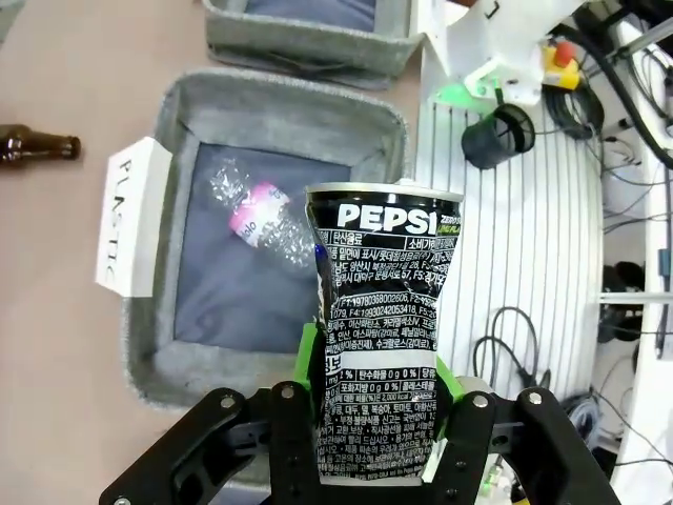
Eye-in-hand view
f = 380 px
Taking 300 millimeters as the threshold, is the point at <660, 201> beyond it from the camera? yes
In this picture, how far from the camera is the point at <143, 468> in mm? ~73 millimeters
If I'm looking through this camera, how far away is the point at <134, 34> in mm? ~338 millimeters
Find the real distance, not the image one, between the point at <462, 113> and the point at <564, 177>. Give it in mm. ~240 millimeters
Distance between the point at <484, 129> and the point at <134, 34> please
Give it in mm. ~502 millimeters
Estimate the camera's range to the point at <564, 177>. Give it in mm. ~624 millimeters
